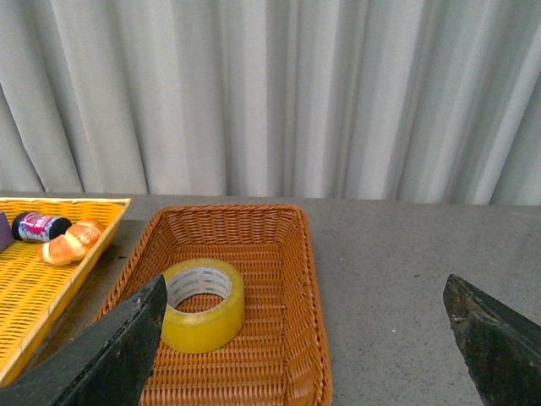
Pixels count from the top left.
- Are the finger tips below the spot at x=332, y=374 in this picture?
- No.
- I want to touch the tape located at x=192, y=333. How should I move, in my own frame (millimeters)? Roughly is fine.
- Left by 93 millimetres; down by 229 millimetres; forward by 168 millimetres.
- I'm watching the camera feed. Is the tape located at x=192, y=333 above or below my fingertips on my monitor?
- Below.
